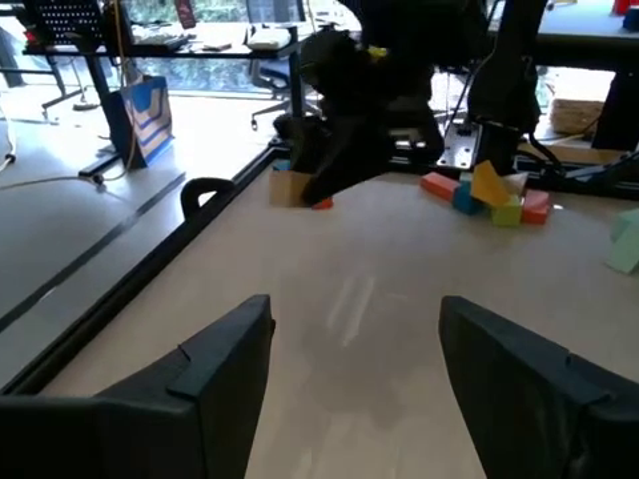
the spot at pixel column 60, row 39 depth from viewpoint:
2182 millimeters
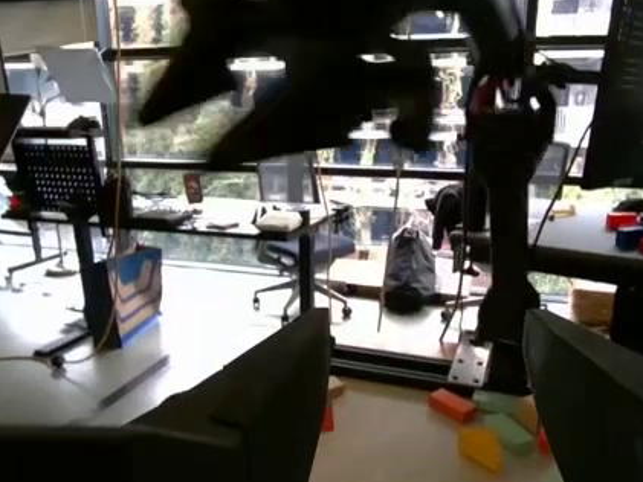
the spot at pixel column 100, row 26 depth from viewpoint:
3983 millimeters
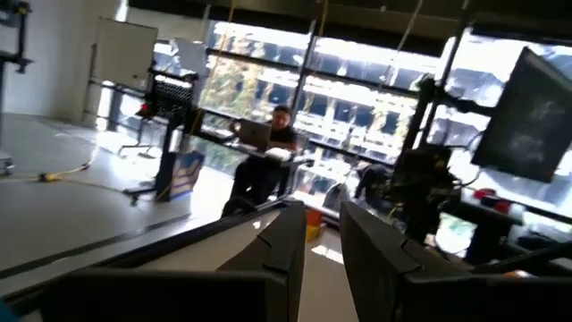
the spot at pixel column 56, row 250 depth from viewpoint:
1755 millimeters
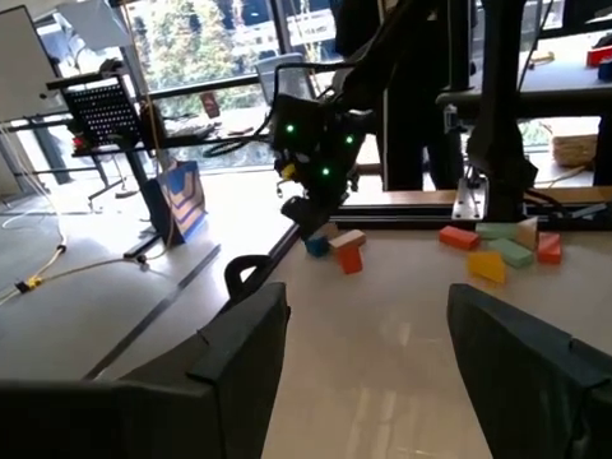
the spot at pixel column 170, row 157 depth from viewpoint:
3149 millimeters
